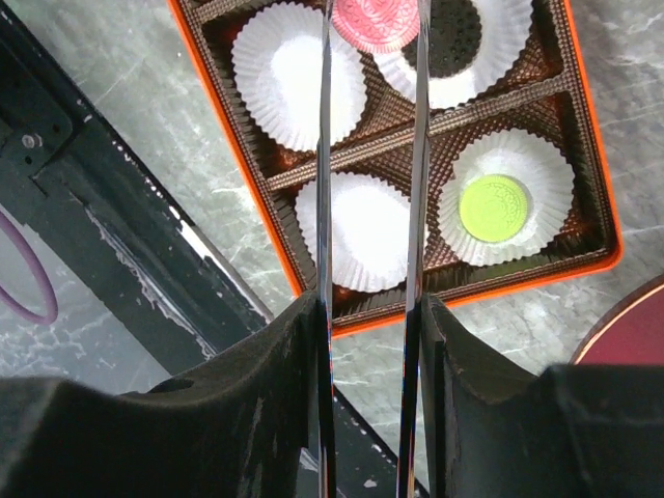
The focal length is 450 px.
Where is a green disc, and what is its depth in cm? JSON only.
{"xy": [494, 202], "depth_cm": 29.7}
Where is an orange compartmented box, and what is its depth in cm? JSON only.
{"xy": [536, 85], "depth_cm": 24.1}
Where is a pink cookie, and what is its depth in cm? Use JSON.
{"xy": [375, 23], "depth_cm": 20.0}
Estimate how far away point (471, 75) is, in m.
0.271
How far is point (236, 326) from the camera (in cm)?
37.9
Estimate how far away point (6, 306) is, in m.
0.411
